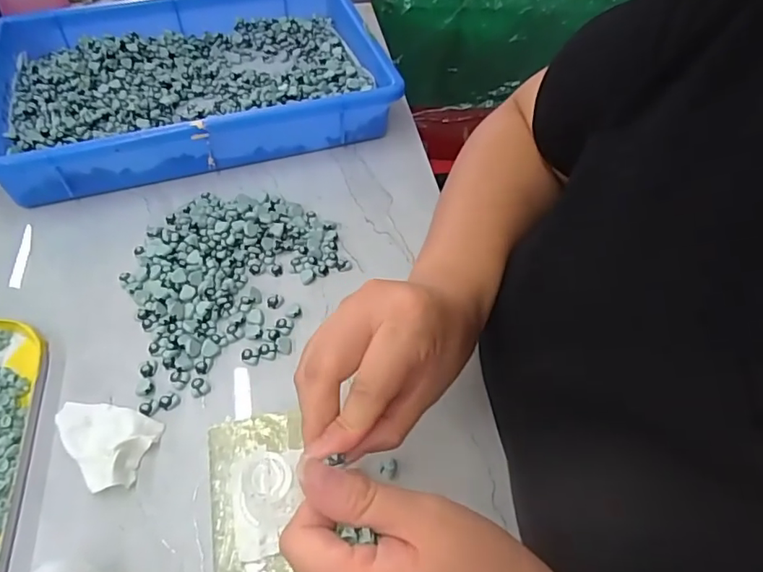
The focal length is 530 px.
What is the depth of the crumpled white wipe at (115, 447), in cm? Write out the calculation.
Opposite edges: (56, 426), (164, 426)
Physical span: about 6.7 cm
Span in the image = 164 - 56 = 108 px
Distance from the camera = focal length * physical span / span in the image = 530 * 6.7 / 108 = 32.9 cm
